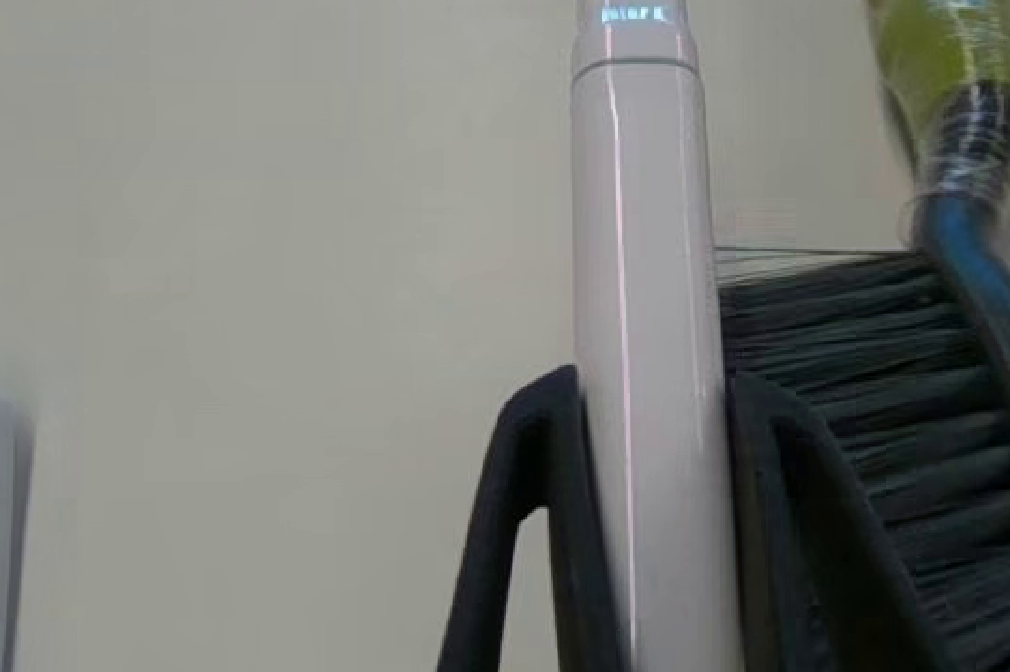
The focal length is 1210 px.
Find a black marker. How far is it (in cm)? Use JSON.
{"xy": [641, 304], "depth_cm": 12.6}
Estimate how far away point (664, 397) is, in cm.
12.1
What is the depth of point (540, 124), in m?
0.272
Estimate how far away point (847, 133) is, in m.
0.258
